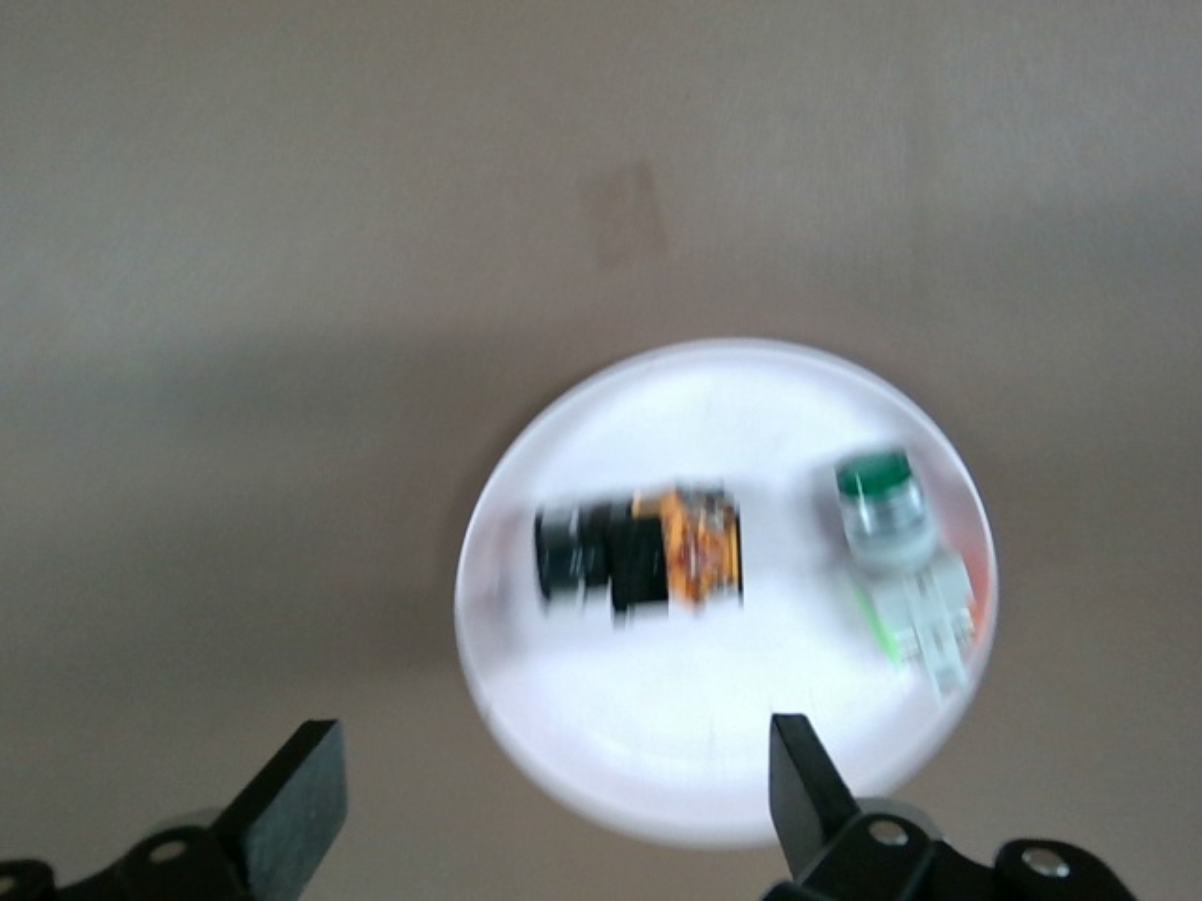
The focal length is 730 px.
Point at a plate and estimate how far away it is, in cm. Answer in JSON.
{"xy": [635, 717], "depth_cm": 27.5}
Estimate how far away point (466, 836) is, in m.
0.291
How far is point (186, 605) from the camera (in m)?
0.266
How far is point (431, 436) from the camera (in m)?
0.250
